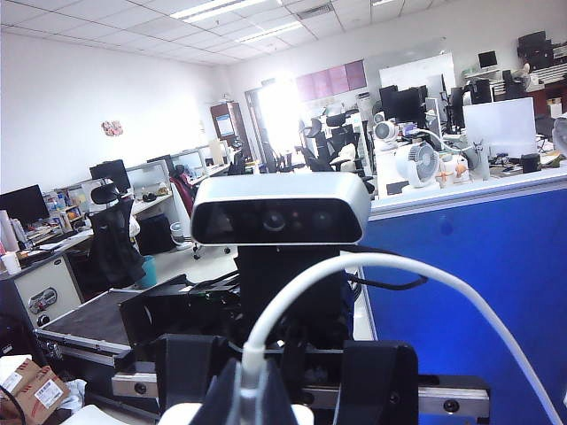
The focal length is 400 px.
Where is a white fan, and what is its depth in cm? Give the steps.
Pixel: (416, 159)
Edges: (396, 168), (438, 165)
Size in the image = √((438 − 396)² + (168 − 165)²) = 42 px
Actual size ≈ 23.1 cm
Distance from the camera = focal length × actual size / size in the image = 400 × 23.1 / 42 = 220.0 cm
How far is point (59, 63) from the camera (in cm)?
419.1
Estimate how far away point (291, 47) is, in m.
6.523
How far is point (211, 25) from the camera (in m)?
4.957
